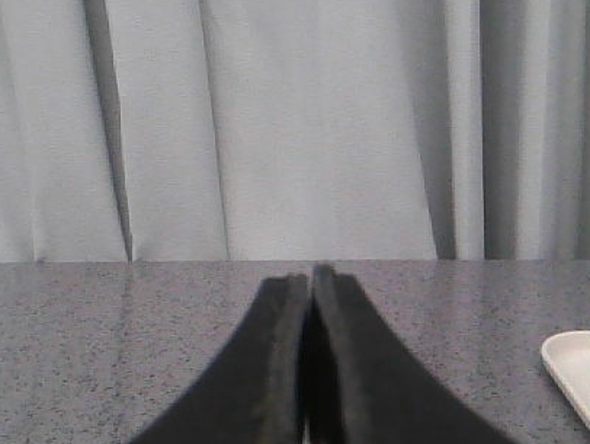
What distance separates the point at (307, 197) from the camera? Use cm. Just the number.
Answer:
64.7
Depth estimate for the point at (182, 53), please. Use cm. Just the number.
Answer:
60.6
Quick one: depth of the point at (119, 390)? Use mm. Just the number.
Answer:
417
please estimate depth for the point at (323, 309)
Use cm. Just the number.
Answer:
10.9
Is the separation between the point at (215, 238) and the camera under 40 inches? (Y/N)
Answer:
Y
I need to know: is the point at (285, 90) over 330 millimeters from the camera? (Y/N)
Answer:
Y
